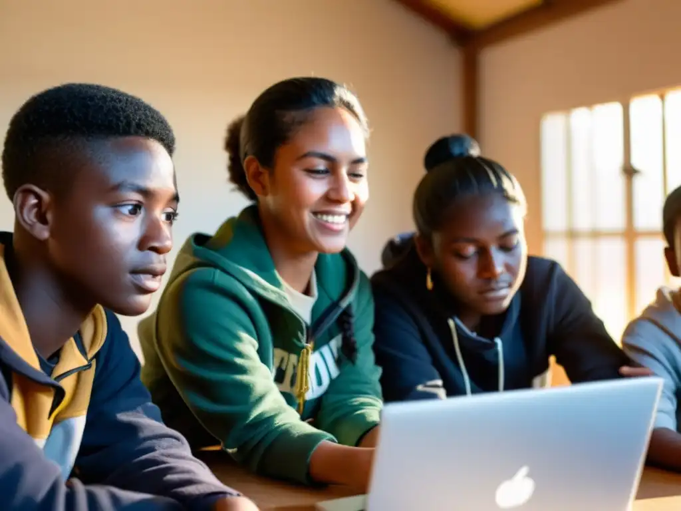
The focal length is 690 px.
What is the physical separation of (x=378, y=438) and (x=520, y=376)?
751 millimetres

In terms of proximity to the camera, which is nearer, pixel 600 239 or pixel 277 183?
pixel 277 183

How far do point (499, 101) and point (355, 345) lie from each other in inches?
83.2

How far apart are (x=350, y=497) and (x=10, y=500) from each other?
0.36 m

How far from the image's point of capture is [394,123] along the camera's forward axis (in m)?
3.05

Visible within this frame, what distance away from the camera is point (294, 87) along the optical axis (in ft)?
3.63

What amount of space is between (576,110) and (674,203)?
4.84 ft

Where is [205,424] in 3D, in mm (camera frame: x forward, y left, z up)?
(946, 186, -231)

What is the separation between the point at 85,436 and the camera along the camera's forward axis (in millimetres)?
811

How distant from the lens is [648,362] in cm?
111

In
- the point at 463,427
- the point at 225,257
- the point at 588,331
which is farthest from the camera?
the point at 588,331

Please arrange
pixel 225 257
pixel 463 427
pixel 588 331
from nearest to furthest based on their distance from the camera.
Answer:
1. pixel 463 427
2. pixel 225 257
3. pixel 588 331

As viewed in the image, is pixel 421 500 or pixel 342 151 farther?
pixel 342 151

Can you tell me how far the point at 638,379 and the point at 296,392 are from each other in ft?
1.71

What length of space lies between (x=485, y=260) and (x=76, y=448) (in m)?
0.70

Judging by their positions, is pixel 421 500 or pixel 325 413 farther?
pixel 325 413

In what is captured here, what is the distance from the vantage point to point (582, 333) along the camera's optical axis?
1.24 metres

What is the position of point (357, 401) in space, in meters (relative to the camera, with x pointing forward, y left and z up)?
(1.08, -0.03, -0.23)

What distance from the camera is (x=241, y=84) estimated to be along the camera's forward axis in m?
2.77

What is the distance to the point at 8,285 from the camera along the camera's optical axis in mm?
710

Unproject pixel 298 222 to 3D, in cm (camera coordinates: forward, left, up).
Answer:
(107, 7, 5)

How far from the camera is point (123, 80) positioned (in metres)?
2.55

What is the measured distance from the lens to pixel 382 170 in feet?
9.89
